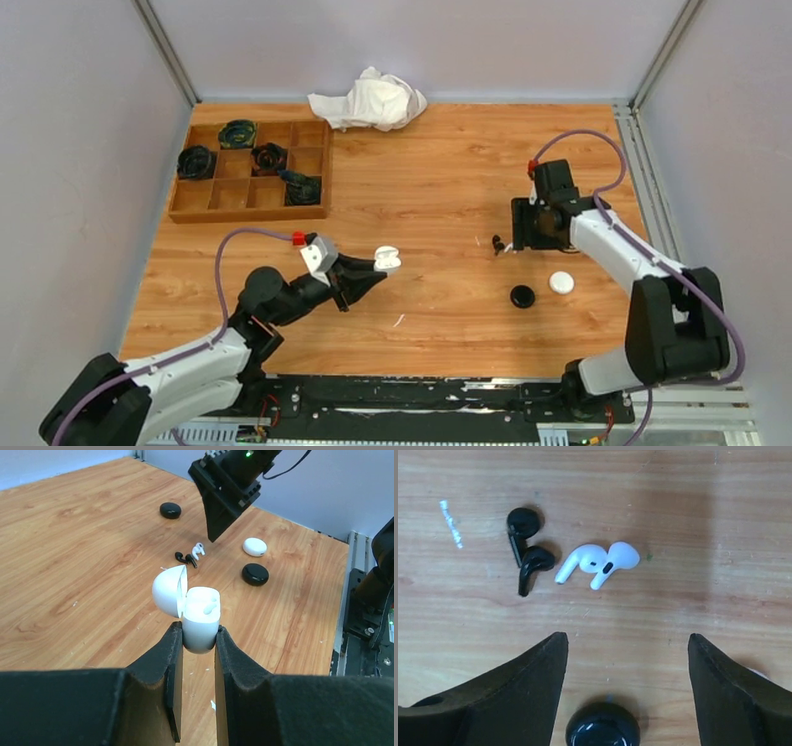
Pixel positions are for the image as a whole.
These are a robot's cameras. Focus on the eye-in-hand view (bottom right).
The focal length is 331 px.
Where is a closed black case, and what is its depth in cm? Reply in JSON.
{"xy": [603, 736], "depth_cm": 20.7}
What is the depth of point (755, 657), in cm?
20.4
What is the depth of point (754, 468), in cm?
16.2
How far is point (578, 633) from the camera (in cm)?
20.0
